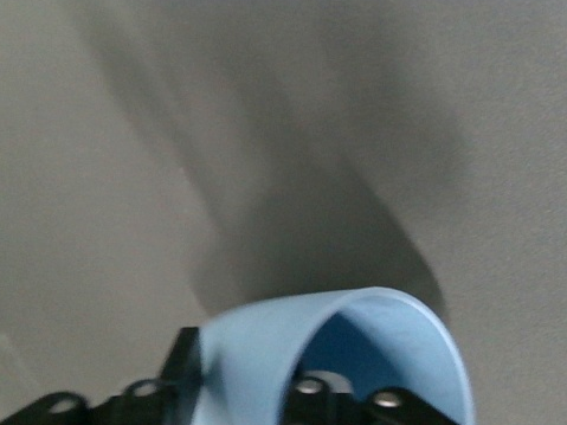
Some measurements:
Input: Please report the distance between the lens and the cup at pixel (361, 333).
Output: about 18.0 cm
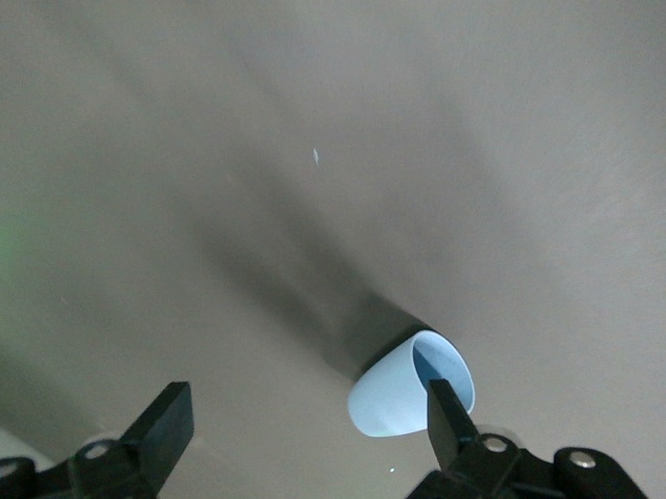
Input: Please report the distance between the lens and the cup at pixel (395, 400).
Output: about 32.7 cm
